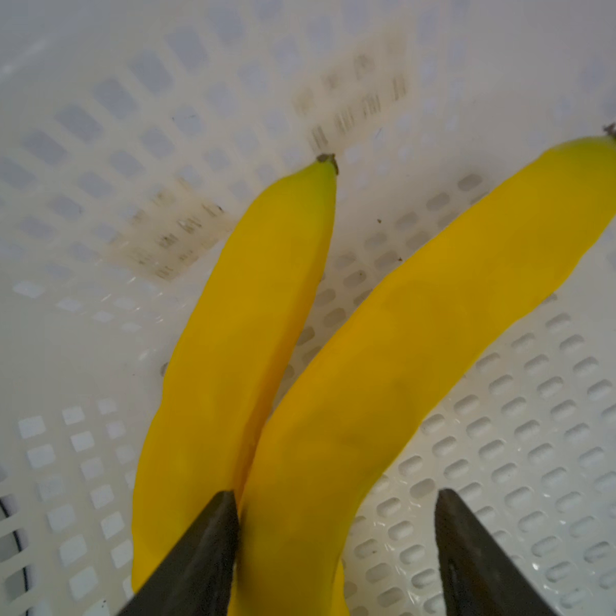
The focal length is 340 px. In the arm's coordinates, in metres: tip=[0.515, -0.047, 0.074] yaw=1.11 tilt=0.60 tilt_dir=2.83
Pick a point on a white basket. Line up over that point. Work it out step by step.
White basket: at (613, 439)
Going straight down, the gripper lands at: (323, 504)
Offset right in the picture ≈ 0.107 m
Offset up in the picture ≈ 0.007 m
Picture right, in the arm's axes = (cos(yaw), sin(yaw)) = (cos(1.11), sin(1.11)) = (0.445, 0.896)
Picture up, in the arm's axes = (-sin(yaw), cos(yaw)) = (-0.896, 0.445)
Move = offset right × picture right + offset up × picture up = 0.107 × (0.445, 0.896) + 0.007 × (-0.896, 0.445) = (0.041, 0.099) m
Goal = tip + move = (0.515, -0.047) + (0.041, 0.099) = (0.556, 0.052) m
Distance to move = √(0.041² + 0.099²) = 0.107 m
Lined up before moving (within 0.02 m)? 0.107 ≥ 0.02, so no
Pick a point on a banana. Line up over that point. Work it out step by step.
Banana: at (504, 255)
Going straight down, the gripper lands at: (323, 504)
Offset right in the picture ≈ 0.046 m
Offset up in the picture ≈ 0.061 m
Picture right, in the arm's axes = (cos(yaw), sin(yaw)) = (cos(1.11), sin(1.11)) = (0.445, 0.896)
Picture up, in the arm's axes = (-sin(yaw), cos(yaw)) = (-0.896, 0.445)
Move = offset right × picture right + offset up × picture up = 0.046 × (0.445, 0.896) + 0.061 × (-0.896, 0.445) = (-0.034, 0.068) m
Goal = tip + move = (0.515, -0.047) + (-0.034, 0.068) = (0.481, 0.021) m
Distance to move = √((-0.034)² + 0.068²) = 0.076 m
Lined up before moving (within 0.02 m)? 0.076 ≥ 0.02, so no
